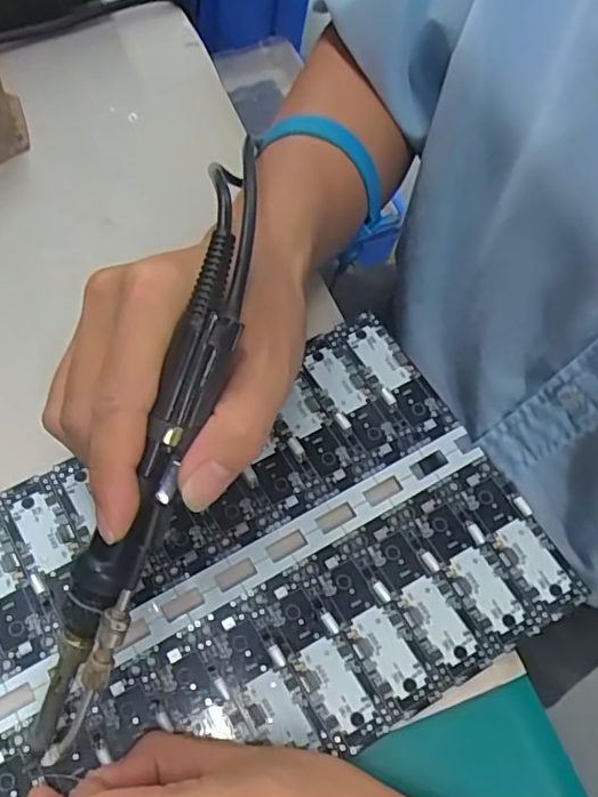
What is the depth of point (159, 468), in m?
0.218
